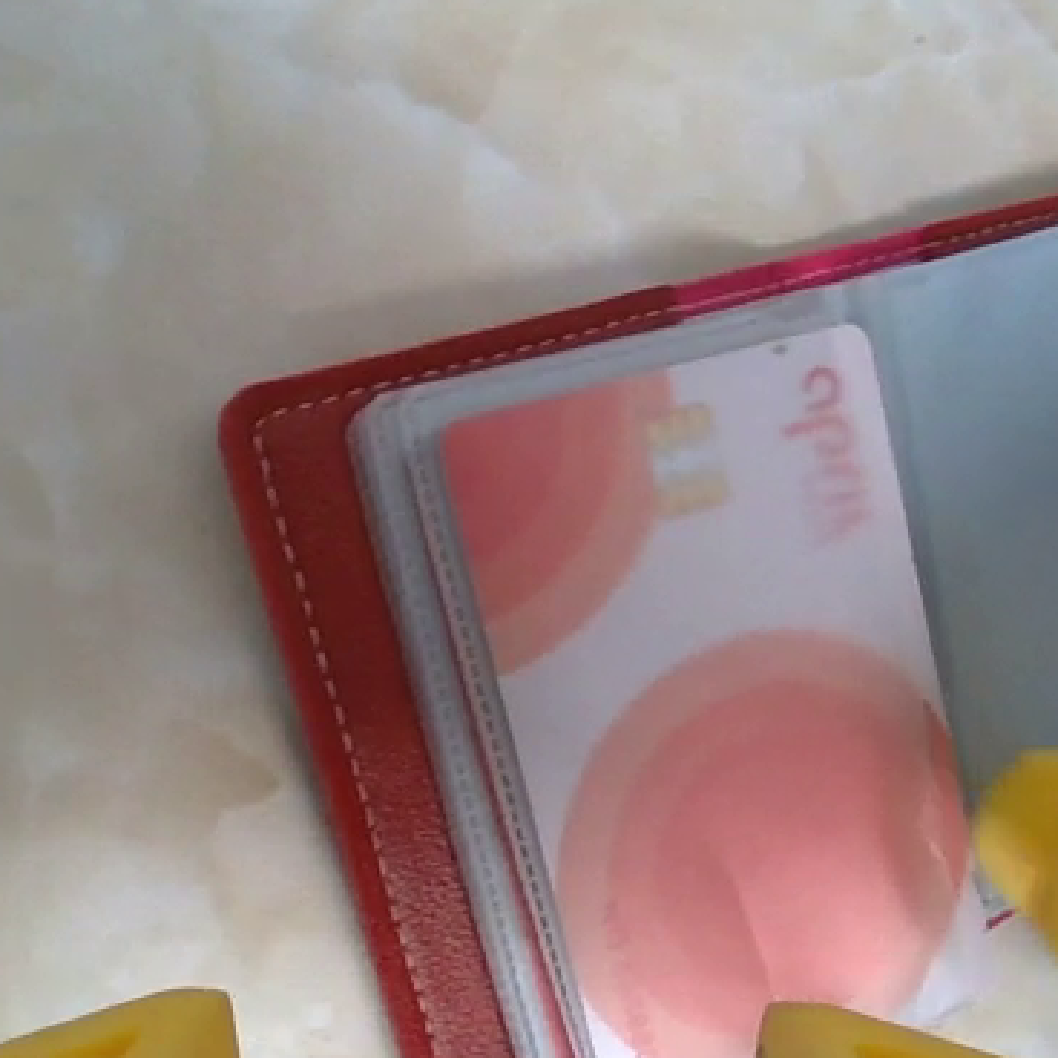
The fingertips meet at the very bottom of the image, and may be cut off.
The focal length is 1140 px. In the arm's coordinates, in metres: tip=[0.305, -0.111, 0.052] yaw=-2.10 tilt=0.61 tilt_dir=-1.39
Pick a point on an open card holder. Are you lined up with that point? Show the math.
Open card holder: at (323, 774)
Going straight down, the gripper lands at: (357, 933)
Error right in the picture ≈ -0.004 m
Error up in the picture ≈ 0.019 m
Picture right, in the arm's axes = (cos(yaw), sin(yaw)) = (cos(-2.10), sin(-2.10)) = (-0.505, -0.863)
Picture up, in the arm's axes = (-sin(yaw), cos(yaw)) = (0.863, -0.505)
Move = error right × picture right + error up × picture up = -0.004 × (-0.505, -0.863) + 0.019 × (0.863, -0.505) = (0.018, -0.006) m
Goal = tip + move = (0.305, -0.111) + (0.018, -0.006) = (0.323, -0.117) m
Distance to move = √(0.018² + (-0.006)²) = 0.019 m
Lined up (within 0.02 m)? 0.019 < 0.02, so yes
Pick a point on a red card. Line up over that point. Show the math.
Red card: at (740, 774)
Going straight down, the gripper lands at: (357, 933)
Error right in the picture ≈ 0.042 m
Error up in the picture ≈ 0.017 m
Picture right, in the arm's axes = (cos(yaw), sin(yaw)) = (cos(-2.10), sin(-2.10)) = (-0.505, -0.863)
Picture up, in the arm's axes = (-sin(yaw), cos(yaw)) = (0.863, -0.505)
Move = error right × picture right + error up × picture up = 0.042 × (-0.505, -0.863) + 0.017 × (0.863, -0.505) = (-0.007, -0.045) m
Goal = tip + move = (0.305, -0.111) + (-0.007, -0.045) = (0.298, -0.156) m
Distance to move = √((-0.007)² + (-0.045)²) = 0.046 m
Lined up already (within 0.02 m)? 0.046 ≥ 0.02, so no
